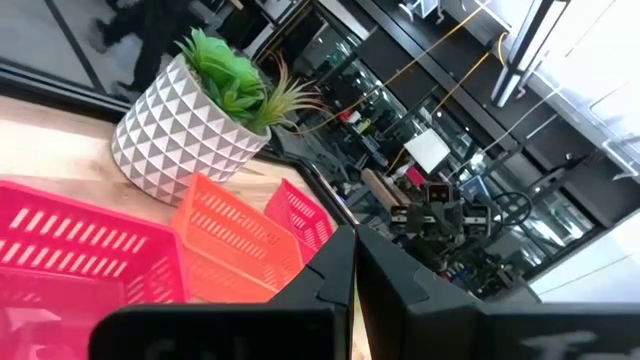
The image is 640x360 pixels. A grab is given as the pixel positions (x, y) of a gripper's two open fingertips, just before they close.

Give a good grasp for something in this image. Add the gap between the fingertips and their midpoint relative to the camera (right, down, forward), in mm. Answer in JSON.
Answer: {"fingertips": [[232, 278], [252, 273]], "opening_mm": 37, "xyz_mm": [-90, 104, 363]}

